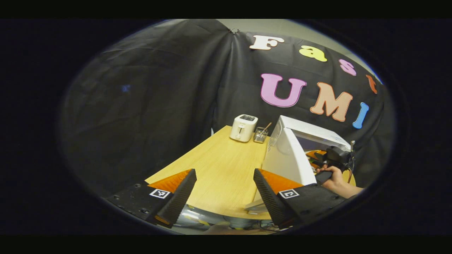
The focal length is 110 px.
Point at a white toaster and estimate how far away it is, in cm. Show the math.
Location: (245, 122)
Opposite edges: (232, 124), (253, 131)
Size in the image = √((253 - 232)² + (131 - 124)²) = 22 px
Physical size ≈ 13.0 cm
Depth = focal length × physical size / size in the image = 110 × 13.0 / 22 = 65.0 cm
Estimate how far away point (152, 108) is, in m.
0.44
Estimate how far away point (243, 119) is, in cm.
66.2
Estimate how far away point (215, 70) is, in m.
0.71
